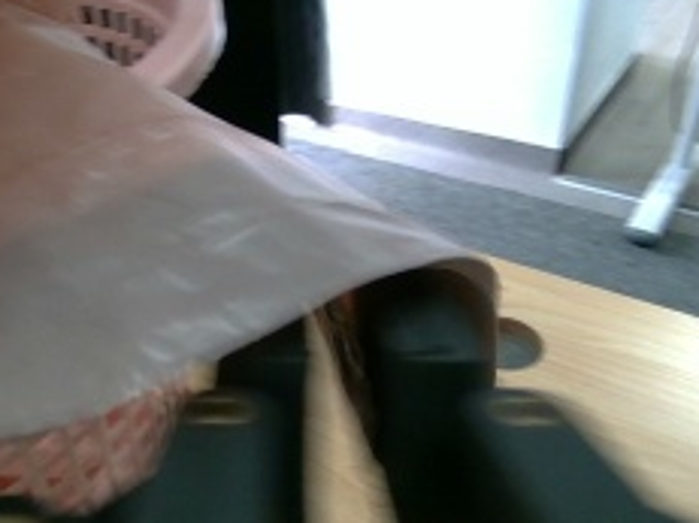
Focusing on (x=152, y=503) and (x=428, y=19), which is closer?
(x=152, y=503)

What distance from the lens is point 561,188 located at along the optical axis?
175.7 cm

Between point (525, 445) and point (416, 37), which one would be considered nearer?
point (525, 445)

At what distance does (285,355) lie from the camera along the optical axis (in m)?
0.078

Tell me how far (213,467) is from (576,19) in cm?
173.5

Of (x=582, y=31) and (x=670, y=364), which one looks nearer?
(x=670, y=364)

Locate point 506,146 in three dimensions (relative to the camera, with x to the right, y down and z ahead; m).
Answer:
(0.420, -0.312, 1.852)

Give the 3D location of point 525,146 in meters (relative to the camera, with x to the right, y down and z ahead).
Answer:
(0.462, -0.308, 1.829)

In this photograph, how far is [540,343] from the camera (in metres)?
0.437

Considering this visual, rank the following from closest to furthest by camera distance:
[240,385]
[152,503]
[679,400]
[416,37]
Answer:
[152,503] < [240,385] < [679,400] < [416,37]

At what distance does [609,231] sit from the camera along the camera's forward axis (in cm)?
161.8

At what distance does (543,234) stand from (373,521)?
1.373 m

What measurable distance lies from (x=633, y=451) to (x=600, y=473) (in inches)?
13.44

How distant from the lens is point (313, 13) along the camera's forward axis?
6.157ft

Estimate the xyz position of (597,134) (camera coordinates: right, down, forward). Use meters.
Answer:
(0.708, -0.367, 1.996)

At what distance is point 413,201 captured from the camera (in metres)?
1.761

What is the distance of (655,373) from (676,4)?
117.58 inches

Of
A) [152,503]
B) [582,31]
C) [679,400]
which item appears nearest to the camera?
[152,503]

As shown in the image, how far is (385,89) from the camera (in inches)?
76.00

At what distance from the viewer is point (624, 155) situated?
1.882 metres

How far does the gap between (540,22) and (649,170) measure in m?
0.501

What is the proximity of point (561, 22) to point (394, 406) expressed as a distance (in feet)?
5.650

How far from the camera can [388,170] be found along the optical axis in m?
1.912
